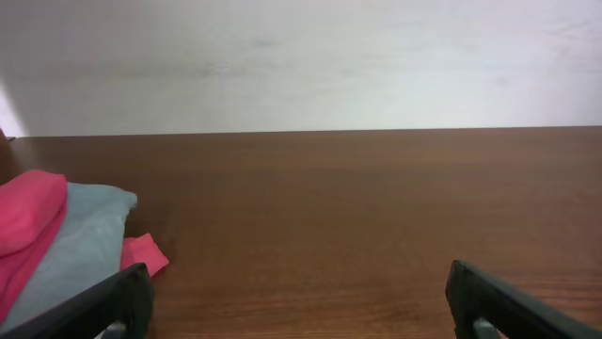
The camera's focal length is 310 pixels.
(1) How far forward of the tool tip is the grey garment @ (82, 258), along the tool axis in inches?
Solution: 5 inches
(2) Does the end effector have to travel left to line up with the grey garment?
Solution: yes
